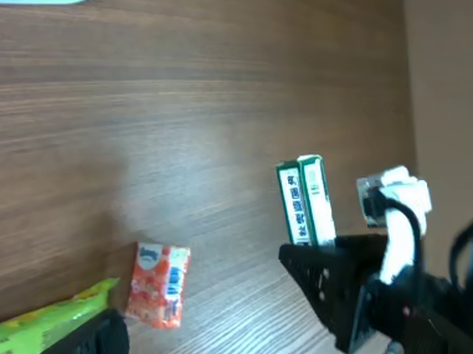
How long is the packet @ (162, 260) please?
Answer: 2.8 inches.
